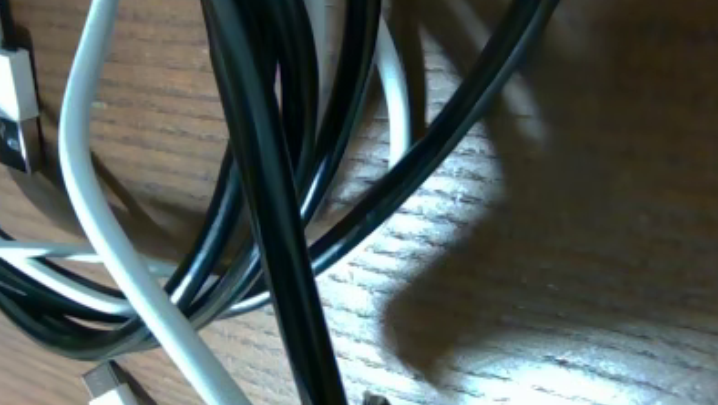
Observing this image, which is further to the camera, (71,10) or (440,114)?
(71,10)

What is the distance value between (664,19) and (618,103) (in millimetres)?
10

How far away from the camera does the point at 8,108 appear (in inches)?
4.55

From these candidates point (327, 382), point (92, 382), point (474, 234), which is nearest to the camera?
point (327, 382)

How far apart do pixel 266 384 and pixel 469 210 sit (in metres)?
0.06

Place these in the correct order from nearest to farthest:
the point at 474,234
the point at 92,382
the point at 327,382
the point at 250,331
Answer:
1. the point at 327,382
2. the point at 474,234
3. the point at 250,331
4. the point at 92,382

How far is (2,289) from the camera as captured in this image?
126 millimetres

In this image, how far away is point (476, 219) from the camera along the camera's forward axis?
0.09m

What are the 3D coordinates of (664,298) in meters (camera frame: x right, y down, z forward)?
(0.041, 0.013, 0.081)

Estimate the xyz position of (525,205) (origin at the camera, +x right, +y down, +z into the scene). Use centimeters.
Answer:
(2.3, 0.1, 8.5)

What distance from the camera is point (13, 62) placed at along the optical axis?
0.11 m

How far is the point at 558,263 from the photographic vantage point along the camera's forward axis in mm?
86

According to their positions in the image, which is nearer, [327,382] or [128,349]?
[327,382]

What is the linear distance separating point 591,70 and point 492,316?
0.04 m

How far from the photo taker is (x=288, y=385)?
0.12m

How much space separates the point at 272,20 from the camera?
72 mm

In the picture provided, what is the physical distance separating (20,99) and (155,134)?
31 mm

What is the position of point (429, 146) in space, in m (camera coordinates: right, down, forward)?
(0.010, -0.008, 0.084)

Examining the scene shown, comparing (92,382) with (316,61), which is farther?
(92,382)

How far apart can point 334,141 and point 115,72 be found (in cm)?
4.8

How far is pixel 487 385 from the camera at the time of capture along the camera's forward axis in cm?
9.8

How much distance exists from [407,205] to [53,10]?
0.243ft

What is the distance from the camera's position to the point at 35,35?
0.366 feet
